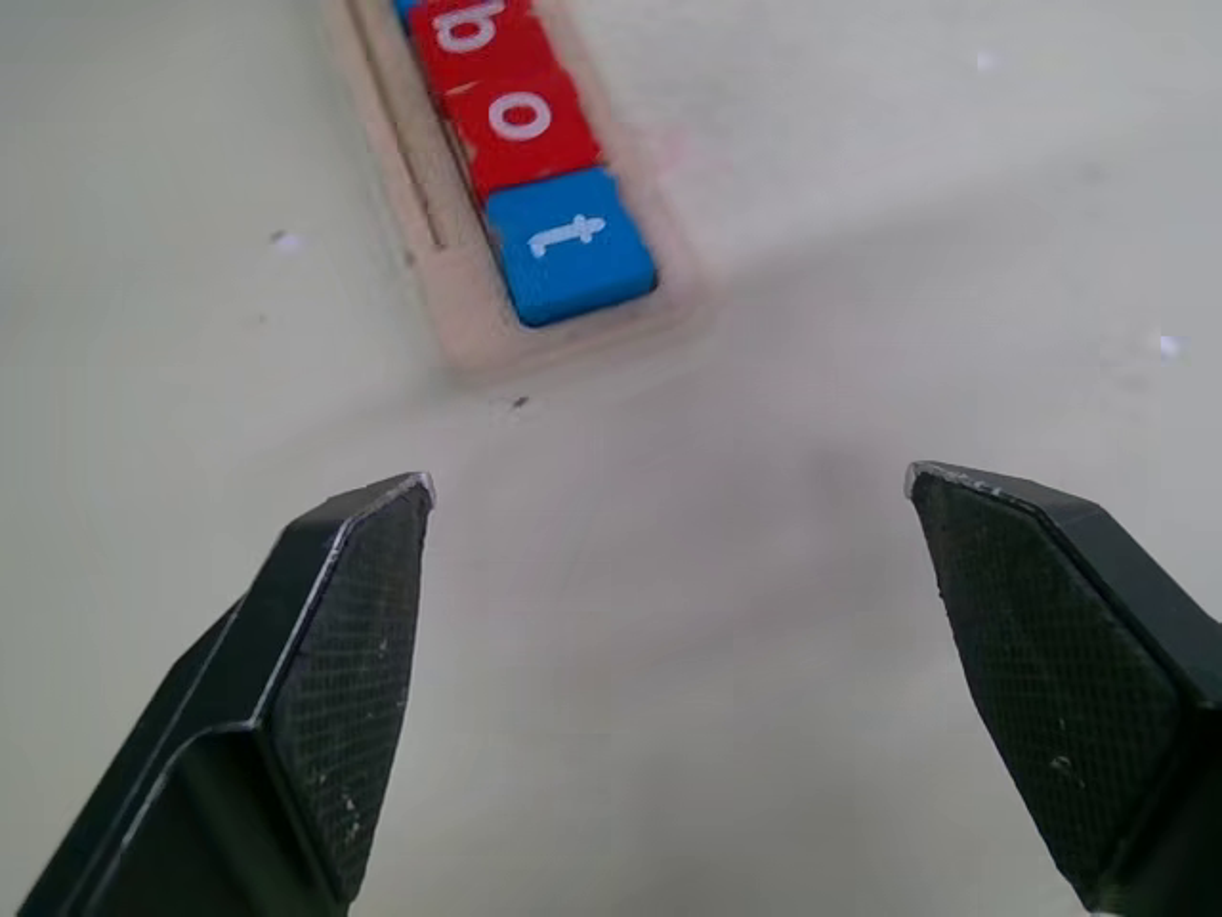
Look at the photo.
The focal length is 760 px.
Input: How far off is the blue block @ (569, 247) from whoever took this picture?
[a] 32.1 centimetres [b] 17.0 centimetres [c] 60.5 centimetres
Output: b
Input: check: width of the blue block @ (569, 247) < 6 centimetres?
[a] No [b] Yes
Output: b
